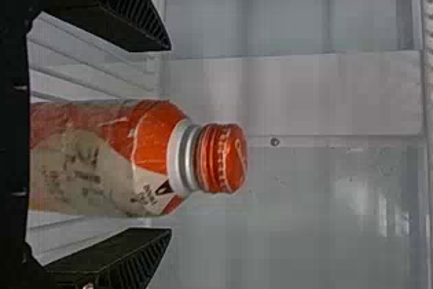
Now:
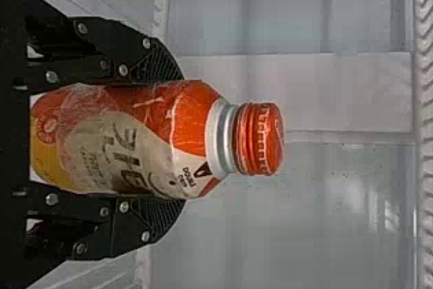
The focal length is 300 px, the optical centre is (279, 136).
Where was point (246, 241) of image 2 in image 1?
[250, 251]
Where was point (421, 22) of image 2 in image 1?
[430, 19]
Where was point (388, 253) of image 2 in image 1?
[399, 263]
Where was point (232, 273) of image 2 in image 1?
[236, 285]
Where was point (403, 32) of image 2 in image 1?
[411, 29]
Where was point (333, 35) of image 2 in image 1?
[336, 34]
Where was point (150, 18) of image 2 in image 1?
hidden
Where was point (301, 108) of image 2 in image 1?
[305, 110]
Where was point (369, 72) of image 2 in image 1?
[375, 71]
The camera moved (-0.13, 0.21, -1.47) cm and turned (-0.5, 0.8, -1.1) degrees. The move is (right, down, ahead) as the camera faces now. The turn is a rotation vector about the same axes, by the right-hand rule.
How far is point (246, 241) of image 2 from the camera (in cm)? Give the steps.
Same point in image 1: (250, 251)
Lens distortion: small
Without the rotation = (250, 251) rotated by (0.5, -0.8, 1.1) degrees = (244, 248)
Disparity in y = 248 - 241 = 7 px, too small to triangulate
Depth ~ 32.4 cm
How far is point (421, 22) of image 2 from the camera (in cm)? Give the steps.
Same point in image 1: (430, 19)
Lens distortion: small
Without the rotation = (430, 19) rotated by (0.5, -0.8, 1.1) degrees = (428, 20)
Disparity in x = 428 - 421 = 7 px, too small to triangulate
Depth ~ 30.0 cm
